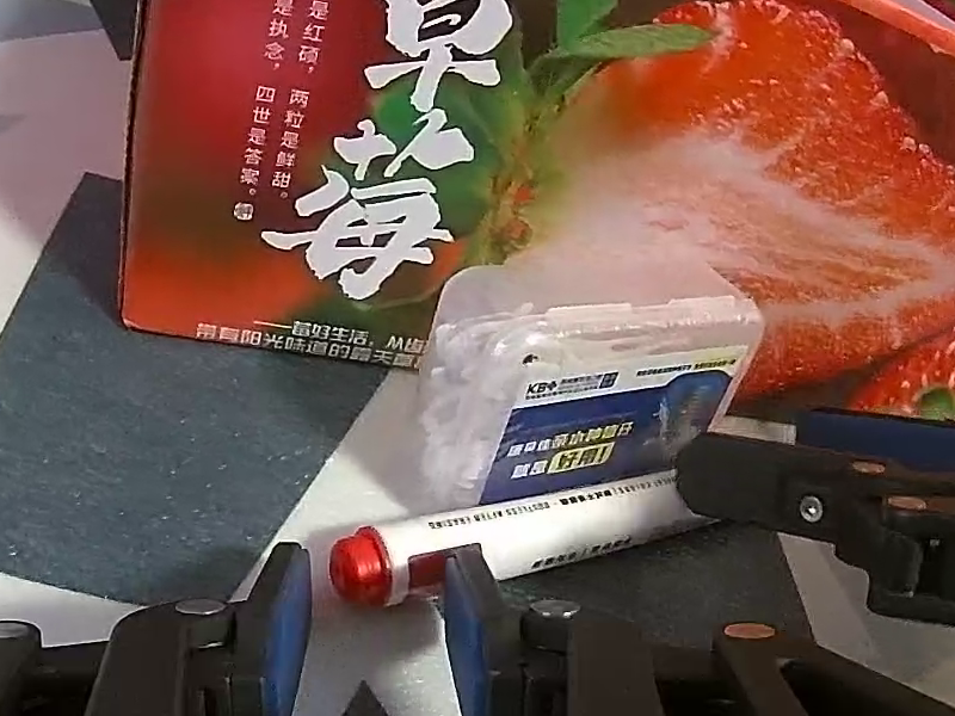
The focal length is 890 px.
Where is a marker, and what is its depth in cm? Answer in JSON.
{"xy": [388, 561], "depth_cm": 15.9}
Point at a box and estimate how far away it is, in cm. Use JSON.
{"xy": [435, 32], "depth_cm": 17.0}
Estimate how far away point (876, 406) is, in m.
0.250
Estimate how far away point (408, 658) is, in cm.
16.3
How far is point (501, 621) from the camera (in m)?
0.108
